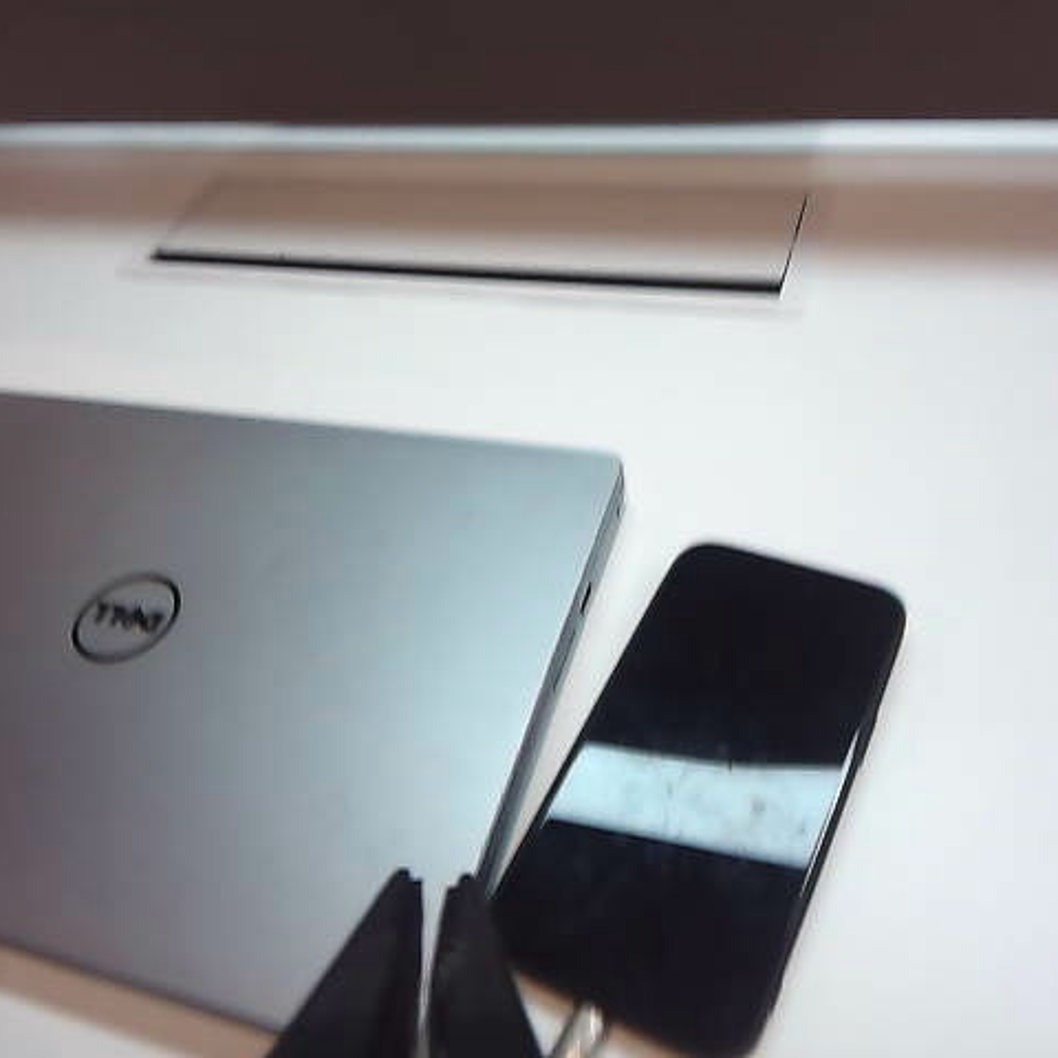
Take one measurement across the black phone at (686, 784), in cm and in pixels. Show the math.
True size ~ 7.8 cm
Endpoints: (576, 745), (829, 836)
Size in pixels = sqrt((829 - 576)**2 + (836 - 745)**2) = 269 px
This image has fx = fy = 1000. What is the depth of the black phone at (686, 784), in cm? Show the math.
Depth = focal length * true size / size in pixels = 1000 * 7.8 / 269 = 29.0 cm
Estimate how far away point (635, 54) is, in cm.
54.8
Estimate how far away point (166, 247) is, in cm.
61.2
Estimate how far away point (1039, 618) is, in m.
0.333
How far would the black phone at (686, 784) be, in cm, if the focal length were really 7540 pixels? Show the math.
Depth = focal length * true size / size in pixels = 7540 * 7.8 / 269 = 218.6 cm
